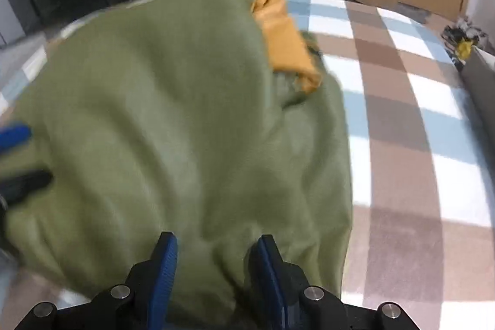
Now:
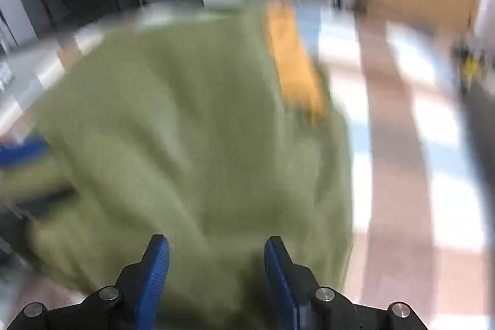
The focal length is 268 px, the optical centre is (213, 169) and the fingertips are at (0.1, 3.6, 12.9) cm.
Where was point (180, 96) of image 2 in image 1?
[163, 75]
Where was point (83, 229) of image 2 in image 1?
[59, 214]
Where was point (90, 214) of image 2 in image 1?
[66, 199]
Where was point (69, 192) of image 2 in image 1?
[46, 177]
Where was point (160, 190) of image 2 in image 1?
[139, 173]
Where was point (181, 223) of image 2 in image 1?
[160, 208]
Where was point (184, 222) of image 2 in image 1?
[164, 206]
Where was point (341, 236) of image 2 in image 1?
[340, 213]
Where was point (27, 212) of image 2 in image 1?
[1, 197]
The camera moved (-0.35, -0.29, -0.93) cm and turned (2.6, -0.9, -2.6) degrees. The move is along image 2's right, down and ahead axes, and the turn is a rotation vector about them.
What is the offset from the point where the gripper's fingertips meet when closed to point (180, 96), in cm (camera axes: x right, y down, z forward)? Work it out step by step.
Match in image 1: (163, 75)
Lens distortion: small
Without the rotation = (163, 75) rotated by (-2.6, 0.9, 2.6) degrees = (172, 87)
Disparity in y = 87 - 96 = -9 px, too small to triangulate
Depth ~ 16.5 cm
Right of the camera = (x - centre x) * depth / focal length = (180 - 213) * 16.5 / 268 = -2.0 cm
Down from the camera = (y - centre y) * depth / focal length = (96 - 169) * 16.5 / 268 = -4.5 cm
From the fingertips = (right, down, depth) - fingertips = (-2.0, -4.5, 16.5) - (0.1, 3.6, 12.9) = (-2.1, -8.1, 3.6) cm
Would closing now pinch that exact spot? no
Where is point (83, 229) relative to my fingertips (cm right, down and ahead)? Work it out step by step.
Match in image 1: (59, 214)
Lens distortion: too large to triangulate
Depth ~ 15.2 cm
Right of the camera ~ -8.2 cm
Down from the camera ~ 3.8 cm
From the fingertips = (right, down, depth) - fingertips = (-8.2, 3.8, 15.2) - (0.1, 3.6, 12.9) = (-8.3, 0.2, 2.3) cm
Would closing now pinch that exact spot? no
